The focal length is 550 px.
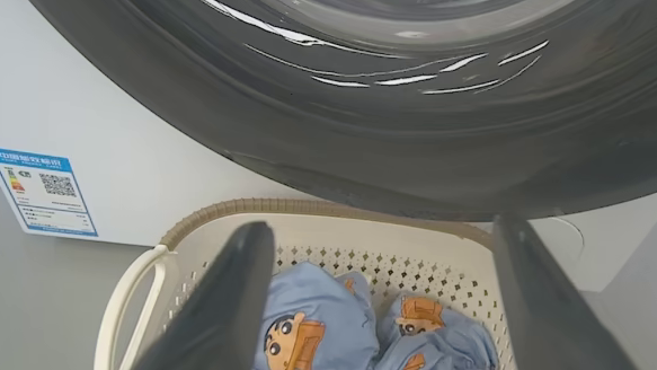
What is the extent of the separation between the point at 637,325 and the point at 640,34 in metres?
0.37

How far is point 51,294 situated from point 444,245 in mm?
351

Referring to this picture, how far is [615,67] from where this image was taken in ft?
1.00

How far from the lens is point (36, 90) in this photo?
423 mm

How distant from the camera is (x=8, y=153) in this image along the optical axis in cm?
47.6

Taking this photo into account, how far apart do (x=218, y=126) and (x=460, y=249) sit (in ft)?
0.72

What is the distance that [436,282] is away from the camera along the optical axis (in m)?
0.49

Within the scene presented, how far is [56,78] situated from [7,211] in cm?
24.1

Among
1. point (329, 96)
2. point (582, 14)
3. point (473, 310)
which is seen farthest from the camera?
point (473, 310)

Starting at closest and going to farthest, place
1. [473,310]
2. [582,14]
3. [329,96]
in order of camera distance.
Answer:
[582,14] < [329,96] < [473,310]

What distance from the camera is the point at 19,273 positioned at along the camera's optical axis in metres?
0.55

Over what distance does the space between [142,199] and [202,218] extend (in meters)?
0.09

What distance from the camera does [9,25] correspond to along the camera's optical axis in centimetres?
38.3

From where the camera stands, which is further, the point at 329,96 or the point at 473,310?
the point at 473,310

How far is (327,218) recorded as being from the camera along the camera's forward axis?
1.526ft

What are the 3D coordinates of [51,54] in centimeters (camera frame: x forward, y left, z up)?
(39.8, 18.7, 8.9)

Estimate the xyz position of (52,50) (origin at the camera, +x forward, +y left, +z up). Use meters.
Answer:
(0.395, 0.185, 0.091)

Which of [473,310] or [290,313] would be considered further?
[473,310]

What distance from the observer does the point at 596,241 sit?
1.617ft

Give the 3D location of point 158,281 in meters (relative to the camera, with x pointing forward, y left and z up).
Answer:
(0.420, 0.118, -0.067)

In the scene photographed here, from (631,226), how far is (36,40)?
0.48 metres

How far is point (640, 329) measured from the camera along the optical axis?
0.55 m
